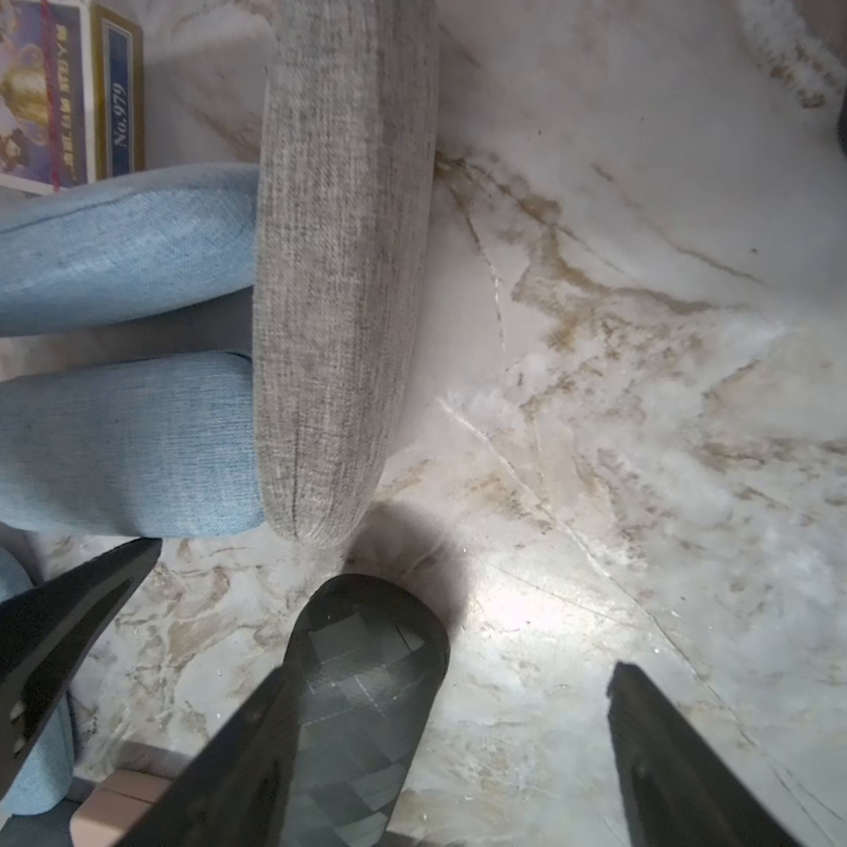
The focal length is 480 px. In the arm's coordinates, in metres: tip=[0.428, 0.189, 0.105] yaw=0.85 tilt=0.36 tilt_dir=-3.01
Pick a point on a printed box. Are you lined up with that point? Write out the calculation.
Printed box: at (22, 72)
Going straight down, the gripper lands at: (525, 513)
Gap right in the image ~ -0.176 m
Gap up in the image ~ 0.142 m
Image right, in the arm's axes = (cos(yaw), sin(yaw)) = (cos(0.85), sin(0.85)) = (0.660, 0.751)
Image up, in the arm's axes = (-sin(yaw), cos(yaw)) = (-0.751, 0.660)
Move = gap right * image right + gap up * image up = -0.176 * (0.660, 0.751) + 0.142 * (-0.751, 0.660) = (-0.223, -0.038) m
New position = tip + move = (0.428, 0.189) + (-0.223, -0.038) = (0.205, 0.151) m
Length of the move = sqrt((-0.223)**2 + (-0.038)**2) = 0.226 m
Lined up (within 0.02 m)? 0.226 >= 0.02, so no
